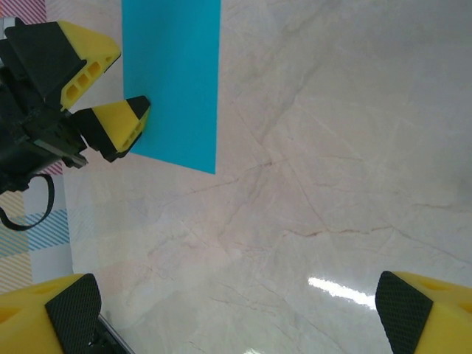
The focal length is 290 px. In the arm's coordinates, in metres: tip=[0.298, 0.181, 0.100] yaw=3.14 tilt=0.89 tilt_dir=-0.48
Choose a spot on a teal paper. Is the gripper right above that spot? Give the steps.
Teal paper: at (171, 36)
Spot straight below the gripper: (363, 231)
Offset right in the image ≈ -0.184 m
Offset up in the image ≈ 0.153 m
Image right, in the arm's axes = (cos(yaw), sin(yaw)) = (cos(3.14), sin(3.14)) = (-1.000, 0.002)
Image up, in the arm's axes = (-sin(yaw), cos(yaw)) = (-0.002, -1.000)
Move = offset right × image right + offset up × image up = -0.184 × (-1.000, 0.002) + 0.153 × (-0.002, -1.000) = (0.184, -0.153) m
Goal = tip + move = (0.298, 0.181) + (0.184, -0.153) = (0.482, 0.028) m
Length of the move = √(0.184² + (-0.153)²) = 0.239 m
Lined up (within 0.02 m)? 0.239 ≥ 0.02, so no
